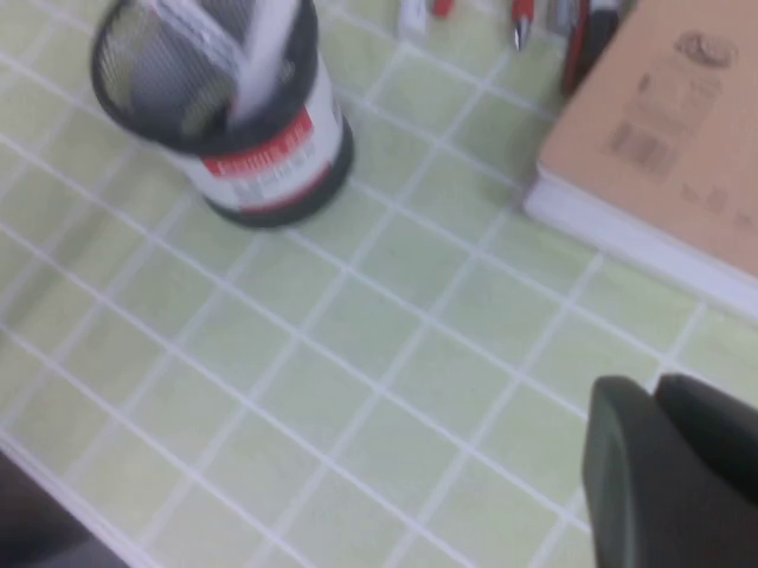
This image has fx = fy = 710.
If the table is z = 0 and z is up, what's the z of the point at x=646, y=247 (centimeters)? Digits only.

2.1

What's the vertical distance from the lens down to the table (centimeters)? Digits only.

31.9

